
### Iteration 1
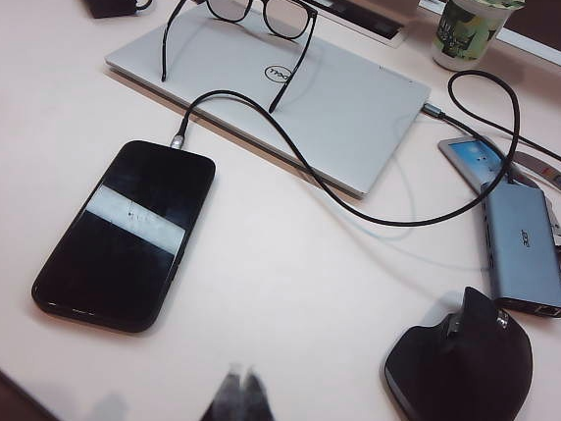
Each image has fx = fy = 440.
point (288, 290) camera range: 32.8 cm
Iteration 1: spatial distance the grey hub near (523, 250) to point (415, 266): 8.9 cm
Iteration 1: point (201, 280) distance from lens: 32.1 cm

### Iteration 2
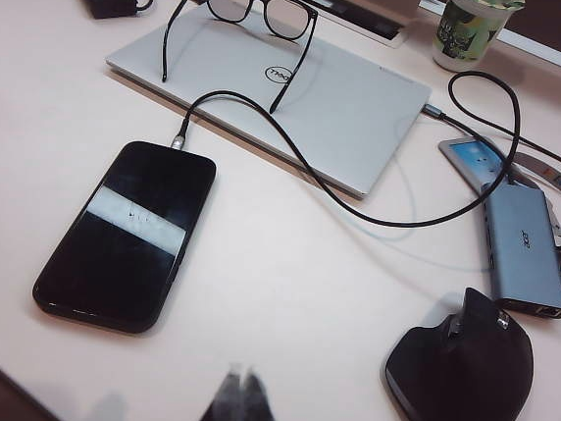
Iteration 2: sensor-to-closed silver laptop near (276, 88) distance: 46.7 cm
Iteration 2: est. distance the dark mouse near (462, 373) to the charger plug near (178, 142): 28.4 cm
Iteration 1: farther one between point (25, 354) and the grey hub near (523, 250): the grey hub near (523, 250)
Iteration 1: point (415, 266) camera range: 36.2 cm
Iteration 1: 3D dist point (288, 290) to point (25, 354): 17.1 cm
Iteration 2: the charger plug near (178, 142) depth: 39.6 cm
